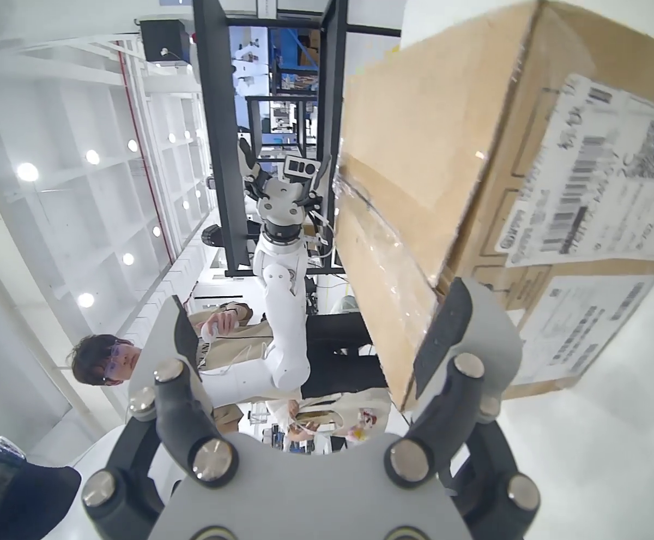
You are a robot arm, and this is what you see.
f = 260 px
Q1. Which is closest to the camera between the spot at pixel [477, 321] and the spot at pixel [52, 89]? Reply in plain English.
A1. the spot at pixel [477, 321]

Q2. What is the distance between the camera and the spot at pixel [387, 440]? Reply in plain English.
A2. It's 6.1 cm away.

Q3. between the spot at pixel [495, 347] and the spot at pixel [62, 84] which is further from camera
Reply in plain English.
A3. The spot at pixel [62, 84] is the more distant one.

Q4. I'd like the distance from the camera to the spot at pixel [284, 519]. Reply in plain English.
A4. Depth: 4.9 cm.

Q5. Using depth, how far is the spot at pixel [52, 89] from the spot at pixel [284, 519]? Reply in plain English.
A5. I'd say 547.6 cm.

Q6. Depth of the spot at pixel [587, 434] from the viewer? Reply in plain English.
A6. Its depth is about 20.9 cm.

